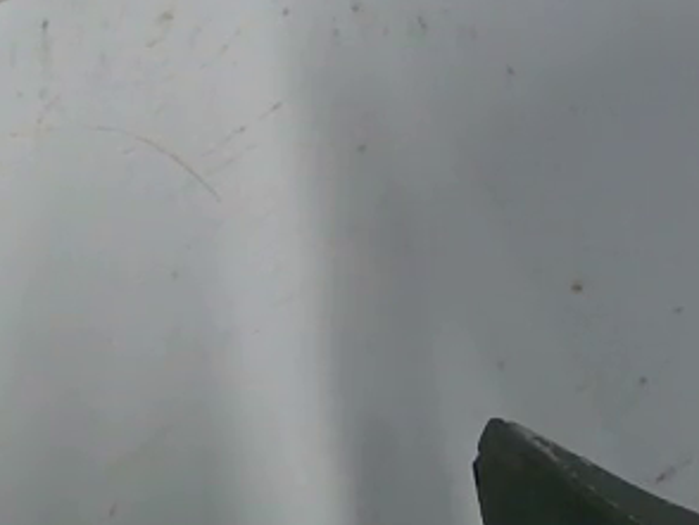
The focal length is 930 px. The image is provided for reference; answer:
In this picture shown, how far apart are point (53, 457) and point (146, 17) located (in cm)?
13.6

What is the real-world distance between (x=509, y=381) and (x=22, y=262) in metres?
0.123

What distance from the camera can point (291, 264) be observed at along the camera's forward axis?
23.4 cm

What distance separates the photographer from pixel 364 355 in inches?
8.76

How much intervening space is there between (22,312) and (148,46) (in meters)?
0.091

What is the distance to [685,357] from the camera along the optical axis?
228 millimetres

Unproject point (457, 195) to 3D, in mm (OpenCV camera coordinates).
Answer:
(27, -17, 248)

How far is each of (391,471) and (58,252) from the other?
100 millimetres

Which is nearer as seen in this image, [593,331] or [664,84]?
[593,331]

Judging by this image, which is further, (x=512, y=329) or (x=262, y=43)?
(x=262, y=43)

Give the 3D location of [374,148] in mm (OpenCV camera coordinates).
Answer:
(6, -30, 254)

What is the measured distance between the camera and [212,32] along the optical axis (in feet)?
0.895

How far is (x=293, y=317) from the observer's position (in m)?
0.226

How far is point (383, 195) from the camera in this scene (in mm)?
246

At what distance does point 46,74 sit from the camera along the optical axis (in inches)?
10.30

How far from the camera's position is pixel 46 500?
0.651ft

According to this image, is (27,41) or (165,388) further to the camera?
(27,41)

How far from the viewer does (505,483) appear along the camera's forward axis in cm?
13.6

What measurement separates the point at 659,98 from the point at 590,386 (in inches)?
3.53

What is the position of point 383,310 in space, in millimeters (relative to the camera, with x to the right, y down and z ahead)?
(8, 12, 229)

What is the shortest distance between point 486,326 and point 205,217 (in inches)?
2.96
